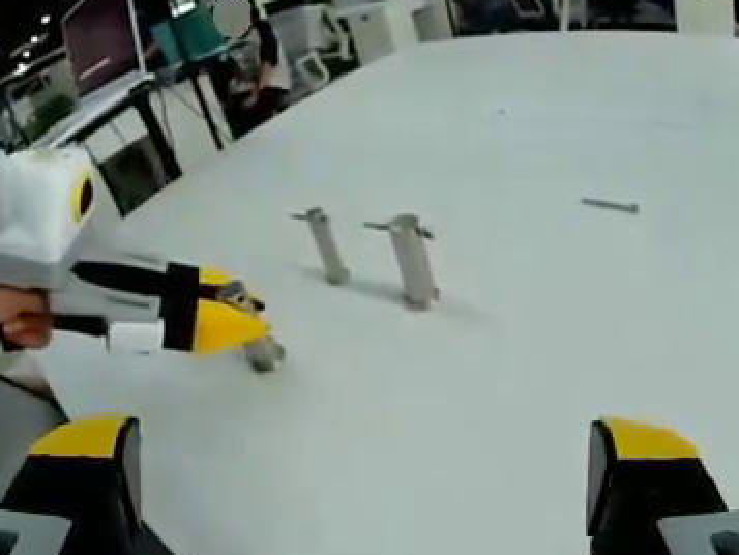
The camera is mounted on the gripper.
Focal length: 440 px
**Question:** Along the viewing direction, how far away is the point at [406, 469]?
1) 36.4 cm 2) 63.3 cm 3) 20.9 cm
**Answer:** 3)

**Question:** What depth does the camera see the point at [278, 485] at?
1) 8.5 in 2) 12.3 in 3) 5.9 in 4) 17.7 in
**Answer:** 1)

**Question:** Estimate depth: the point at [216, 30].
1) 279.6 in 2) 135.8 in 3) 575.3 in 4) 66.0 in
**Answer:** 4)

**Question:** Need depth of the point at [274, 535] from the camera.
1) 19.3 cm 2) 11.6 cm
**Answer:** 1)

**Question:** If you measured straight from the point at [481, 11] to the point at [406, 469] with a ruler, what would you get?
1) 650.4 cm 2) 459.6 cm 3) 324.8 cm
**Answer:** 2)

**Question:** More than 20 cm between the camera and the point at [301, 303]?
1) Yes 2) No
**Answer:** 1)

